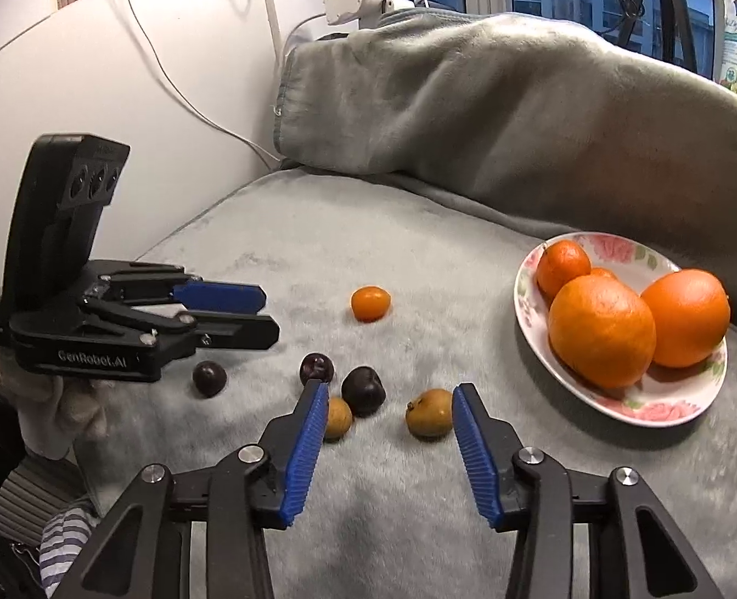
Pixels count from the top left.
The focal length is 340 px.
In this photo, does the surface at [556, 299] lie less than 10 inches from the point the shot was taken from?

yes

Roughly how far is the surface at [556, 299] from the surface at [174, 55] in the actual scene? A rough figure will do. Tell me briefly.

roughly 20 inches

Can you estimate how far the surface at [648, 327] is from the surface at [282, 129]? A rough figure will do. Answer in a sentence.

They're about 18 inches apart.

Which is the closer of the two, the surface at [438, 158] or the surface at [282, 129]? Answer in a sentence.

The nearer one is the surface at [438, 158].

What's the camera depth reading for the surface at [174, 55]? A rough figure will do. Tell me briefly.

12 inches or so.

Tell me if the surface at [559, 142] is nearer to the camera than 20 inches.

yes

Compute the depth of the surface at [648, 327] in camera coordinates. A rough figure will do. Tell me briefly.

Roughly 5 inches from the viewpoint.

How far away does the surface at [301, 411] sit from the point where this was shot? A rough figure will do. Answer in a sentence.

It's roughly 4 inches from the lens.

